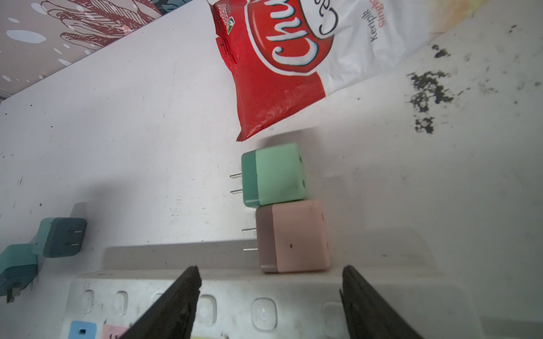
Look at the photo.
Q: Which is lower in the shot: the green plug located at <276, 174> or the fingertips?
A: the fingertips
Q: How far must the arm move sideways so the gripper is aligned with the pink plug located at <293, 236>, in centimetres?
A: right: 1.6
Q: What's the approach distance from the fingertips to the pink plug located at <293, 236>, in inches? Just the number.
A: 1.2
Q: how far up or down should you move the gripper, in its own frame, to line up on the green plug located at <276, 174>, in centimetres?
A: up: 2.0
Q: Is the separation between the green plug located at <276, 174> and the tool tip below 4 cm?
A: no
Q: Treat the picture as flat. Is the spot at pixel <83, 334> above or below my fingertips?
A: below
